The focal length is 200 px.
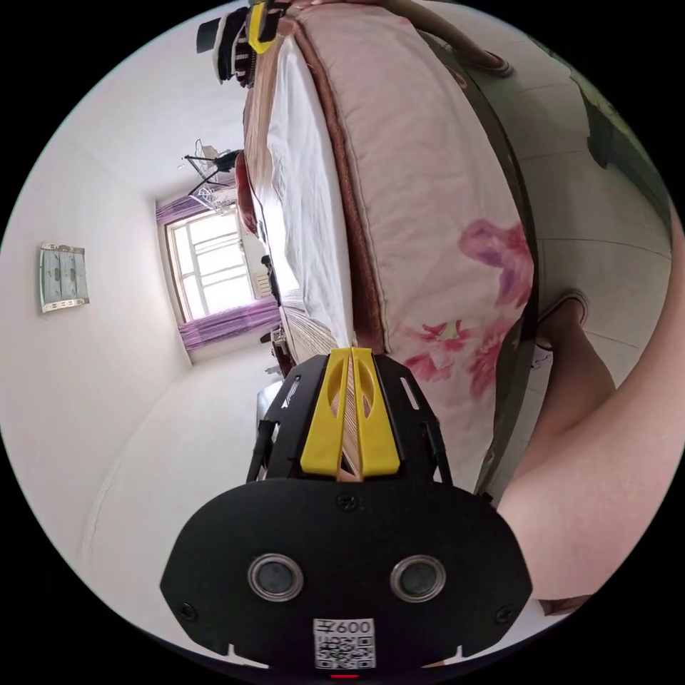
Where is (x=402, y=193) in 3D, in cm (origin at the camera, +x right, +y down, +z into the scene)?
(5.5, -15.2, 15.9)

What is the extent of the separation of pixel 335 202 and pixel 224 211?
16.100ft

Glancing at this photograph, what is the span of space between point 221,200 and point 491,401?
179.46 inches

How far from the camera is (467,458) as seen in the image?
1.051 feet

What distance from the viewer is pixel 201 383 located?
3.140m

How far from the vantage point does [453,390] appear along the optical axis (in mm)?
256

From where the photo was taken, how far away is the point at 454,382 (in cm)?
25.1

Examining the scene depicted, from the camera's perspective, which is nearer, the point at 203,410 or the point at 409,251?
the point at 409,251

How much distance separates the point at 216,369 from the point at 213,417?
1.687m

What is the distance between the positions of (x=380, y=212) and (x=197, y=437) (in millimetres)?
2769

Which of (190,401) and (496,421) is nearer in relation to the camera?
(496,421)

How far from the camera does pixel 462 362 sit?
243 mm

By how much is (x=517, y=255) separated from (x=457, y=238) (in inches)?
3.05

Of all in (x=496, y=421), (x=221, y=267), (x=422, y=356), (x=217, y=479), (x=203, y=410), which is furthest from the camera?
(x=221, y=267)

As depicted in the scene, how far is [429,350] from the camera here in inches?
8.85

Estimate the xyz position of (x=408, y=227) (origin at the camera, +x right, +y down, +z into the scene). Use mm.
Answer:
(62, -120, 174)

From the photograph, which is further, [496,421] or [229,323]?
[229,323]

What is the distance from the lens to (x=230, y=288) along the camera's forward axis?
4.204m

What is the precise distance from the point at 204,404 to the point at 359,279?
10.736 feet

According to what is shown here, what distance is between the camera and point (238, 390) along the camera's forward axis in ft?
9.350

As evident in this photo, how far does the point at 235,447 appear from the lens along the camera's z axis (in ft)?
5.850

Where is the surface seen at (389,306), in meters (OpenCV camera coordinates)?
(0.048, -0.046, 0.216)

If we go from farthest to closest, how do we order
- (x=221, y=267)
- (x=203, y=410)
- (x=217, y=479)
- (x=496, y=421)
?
(x=221, y=267) → (x=203, y=410) → (x=217, y=479) → (x=496, y=421)
